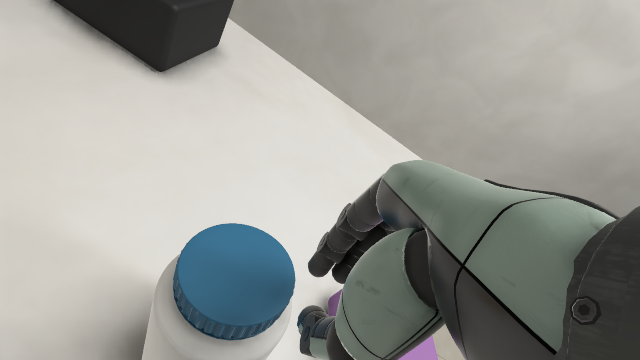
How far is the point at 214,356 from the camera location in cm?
21.3

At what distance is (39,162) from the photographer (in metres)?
0.395

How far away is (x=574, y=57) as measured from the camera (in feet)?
6.654

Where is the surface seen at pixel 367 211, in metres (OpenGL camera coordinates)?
(0.023, -0.016, -0.155)

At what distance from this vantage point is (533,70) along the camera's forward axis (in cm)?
213.1

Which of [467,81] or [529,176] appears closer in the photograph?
[467,81]

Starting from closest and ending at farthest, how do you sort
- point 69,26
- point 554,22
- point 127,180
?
point 127,180, point 69,26, point 554,22

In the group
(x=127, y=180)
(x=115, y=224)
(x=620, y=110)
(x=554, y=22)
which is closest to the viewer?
(x=115, y=224)

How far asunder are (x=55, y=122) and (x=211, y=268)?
0.389 meters

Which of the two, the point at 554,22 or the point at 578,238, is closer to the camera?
the point at 578,238

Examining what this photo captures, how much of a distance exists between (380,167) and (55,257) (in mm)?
671

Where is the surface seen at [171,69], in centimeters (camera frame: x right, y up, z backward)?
(-30.0, 22.4, -63.4)

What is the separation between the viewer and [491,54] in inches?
84.34

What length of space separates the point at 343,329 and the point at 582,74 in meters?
2.722

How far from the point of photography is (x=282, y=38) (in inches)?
96.74

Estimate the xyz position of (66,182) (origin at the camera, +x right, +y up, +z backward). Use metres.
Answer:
(-0.322, -0.003, -0.397)

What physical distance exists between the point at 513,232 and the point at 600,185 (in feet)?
10.594

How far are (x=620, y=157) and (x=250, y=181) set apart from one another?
2916mm

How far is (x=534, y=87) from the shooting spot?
218.8 cm

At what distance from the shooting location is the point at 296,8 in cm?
230.3

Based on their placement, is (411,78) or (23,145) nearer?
(23,145)

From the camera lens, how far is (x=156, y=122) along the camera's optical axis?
20.92 inches

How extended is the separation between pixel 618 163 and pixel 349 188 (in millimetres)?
2705
